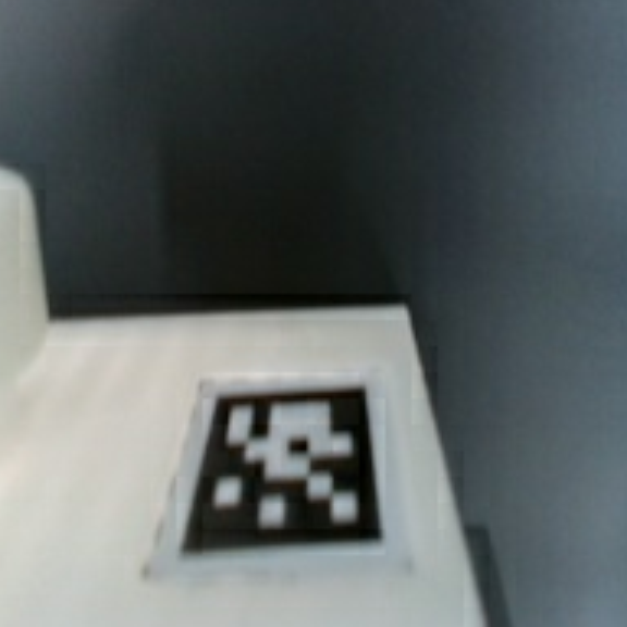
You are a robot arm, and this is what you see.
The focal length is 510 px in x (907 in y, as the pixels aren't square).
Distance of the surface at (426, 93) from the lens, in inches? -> roughly 3.3 inches
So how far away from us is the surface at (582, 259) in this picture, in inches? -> roughly 3.5 inches
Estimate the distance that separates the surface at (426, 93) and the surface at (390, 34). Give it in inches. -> roughly 0.3 inches
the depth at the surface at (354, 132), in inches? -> roughly 3.4 inches
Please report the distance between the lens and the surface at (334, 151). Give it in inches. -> roughly 3.4 inches
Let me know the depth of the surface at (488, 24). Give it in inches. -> roughly 3.2 inches
